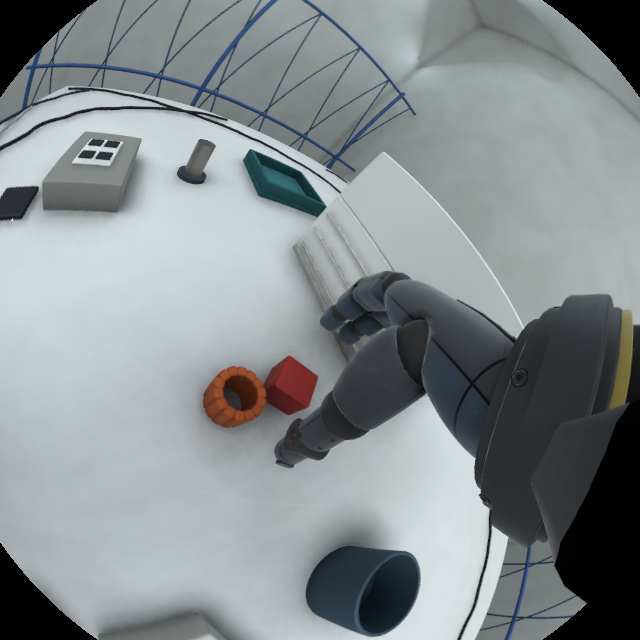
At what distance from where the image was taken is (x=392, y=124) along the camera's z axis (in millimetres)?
1319

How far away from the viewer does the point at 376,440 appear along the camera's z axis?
7.93 inches

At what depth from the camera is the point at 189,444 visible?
10.5cm

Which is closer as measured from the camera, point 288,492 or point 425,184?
point 288,492

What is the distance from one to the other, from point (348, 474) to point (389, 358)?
0.145 metres

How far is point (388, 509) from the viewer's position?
0.160 metres

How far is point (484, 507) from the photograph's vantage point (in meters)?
0.268

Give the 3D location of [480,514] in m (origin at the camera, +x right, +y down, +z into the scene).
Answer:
(0.290, 0.352, 0.248)

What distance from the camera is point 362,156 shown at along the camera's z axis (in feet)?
5.030

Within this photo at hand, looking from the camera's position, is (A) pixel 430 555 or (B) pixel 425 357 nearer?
(B) pixel 425 357

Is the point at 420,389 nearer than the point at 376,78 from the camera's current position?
Yes

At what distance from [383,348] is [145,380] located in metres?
0.129

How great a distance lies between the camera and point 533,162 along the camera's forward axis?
729 mm

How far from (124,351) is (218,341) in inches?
2.64

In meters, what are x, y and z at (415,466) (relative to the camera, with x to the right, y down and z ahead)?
(0.108, 0.166, 0.215)

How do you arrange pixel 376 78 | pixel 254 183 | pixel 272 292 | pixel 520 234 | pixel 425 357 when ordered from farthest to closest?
pixel 376 78, pixel 520 234, pixel 254 183, pixel 272 292, pixel 425 357

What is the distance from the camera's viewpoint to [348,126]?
1555mm

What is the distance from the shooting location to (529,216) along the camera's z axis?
831 mm

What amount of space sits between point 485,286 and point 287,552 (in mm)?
229

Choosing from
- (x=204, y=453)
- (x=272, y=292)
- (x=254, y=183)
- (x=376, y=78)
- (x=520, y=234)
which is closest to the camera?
(x=204, y=453)

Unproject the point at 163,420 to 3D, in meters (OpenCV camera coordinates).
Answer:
(-0.088, 0.056, 0.103)

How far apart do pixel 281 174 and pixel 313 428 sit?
45.8cm

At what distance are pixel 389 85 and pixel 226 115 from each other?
1.358m
